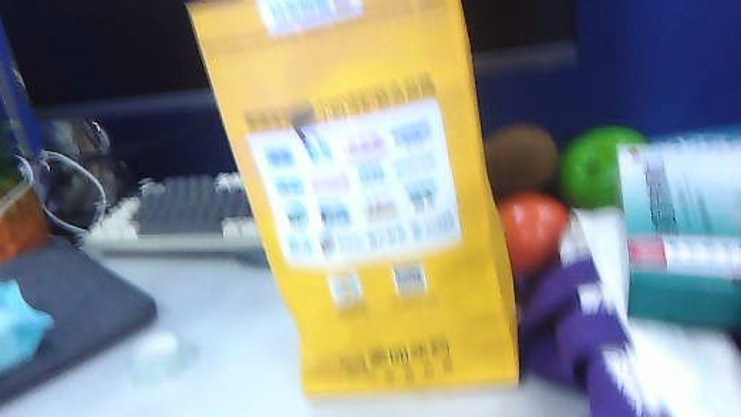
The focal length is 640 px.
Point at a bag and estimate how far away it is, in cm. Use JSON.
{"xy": [340, 63], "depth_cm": 35.5}
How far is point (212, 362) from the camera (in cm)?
53.4
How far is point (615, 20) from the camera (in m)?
0.64
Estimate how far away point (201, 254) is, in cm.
75.2
